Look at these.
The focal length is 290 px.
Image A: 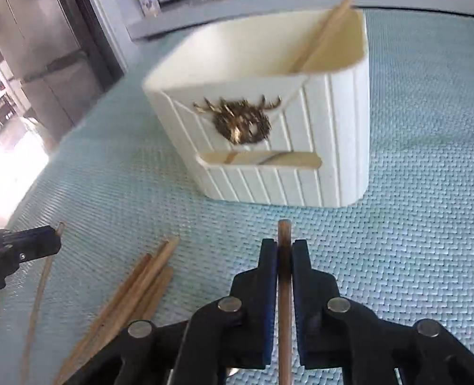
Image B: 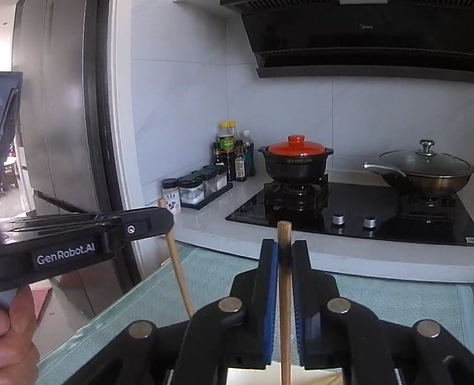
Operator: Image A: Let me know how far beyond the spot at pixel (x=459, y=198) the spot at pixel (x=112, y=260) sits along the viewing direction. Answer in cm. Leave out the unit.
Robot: 8.4
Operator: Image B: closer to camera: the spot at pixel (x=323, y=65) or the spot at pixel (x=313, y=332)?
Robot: spot at pixel (x=313, y=332)
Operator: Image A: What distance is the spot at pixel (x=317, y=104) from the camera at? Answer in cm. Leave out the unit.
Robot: 16.5
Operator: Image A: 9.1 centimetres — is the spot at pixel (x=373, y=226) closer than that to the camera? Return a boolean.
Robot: false
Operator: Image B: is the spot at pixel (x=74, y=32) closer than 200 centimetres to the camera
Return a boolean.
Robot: true
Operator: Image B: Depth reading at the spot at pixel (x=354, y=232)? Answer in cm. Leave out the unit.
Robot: 72.1
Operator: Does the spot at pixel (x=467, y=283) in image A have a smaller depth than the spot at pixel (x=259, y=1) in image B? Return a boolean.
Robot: true
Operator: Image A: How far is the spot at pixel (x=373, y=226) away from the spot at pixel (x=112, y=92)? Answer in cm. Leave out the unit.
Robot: 56.9
